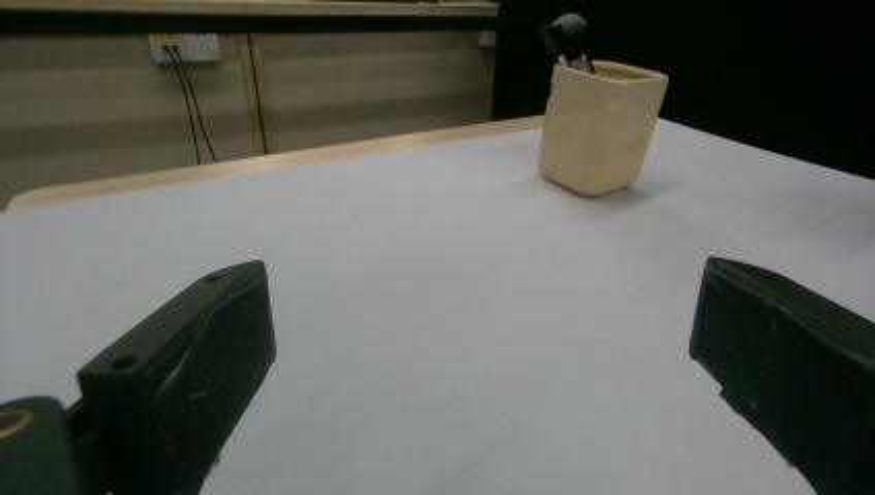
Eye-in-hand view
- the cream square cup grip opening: 9.6cm.
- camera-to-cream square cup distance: 38.3cm.
